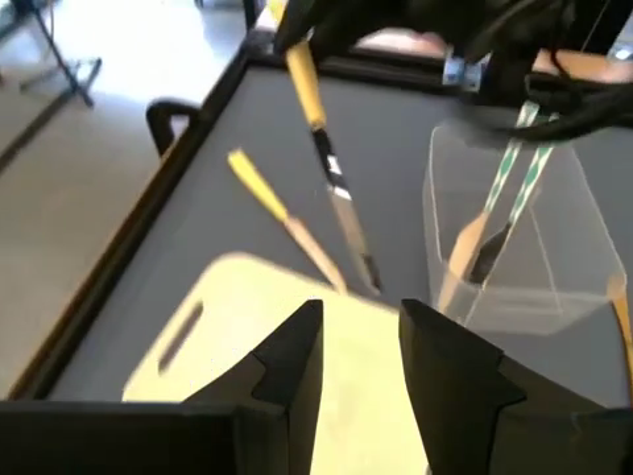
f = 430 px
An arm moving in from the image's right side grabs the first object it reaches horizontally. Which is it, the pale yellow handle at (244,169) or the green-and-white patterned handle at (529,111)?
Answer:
the green-and-white patterned handle
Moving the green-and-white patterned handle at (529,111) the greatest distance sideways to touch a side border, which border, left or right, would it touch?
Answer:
left
